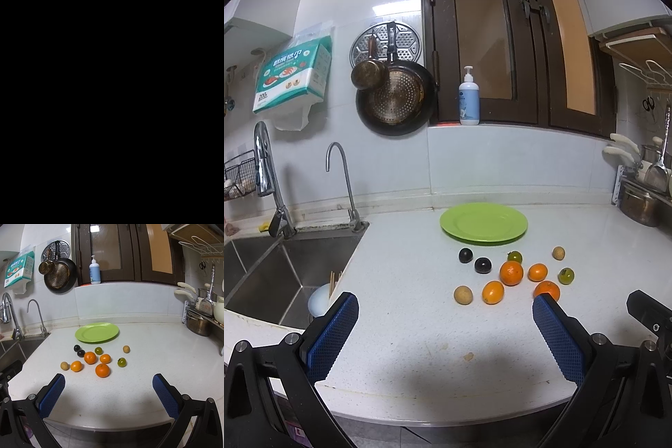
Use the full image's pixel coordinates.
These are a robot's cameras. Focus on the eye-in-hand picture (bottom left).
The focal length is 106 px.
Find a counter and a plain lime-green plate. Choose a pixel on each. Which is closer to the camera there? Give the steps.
Counter: at (159, 355), depth: about 35.4 cm
Plain lime-green plate: at (97, 332), depth: about 53.9 cm
Comparison: 35.4 < 53.9
Closer: counter
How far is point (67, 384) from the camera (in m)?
0.269
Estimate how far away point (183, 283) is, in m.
0.432
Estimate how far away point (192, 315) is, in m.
0.461
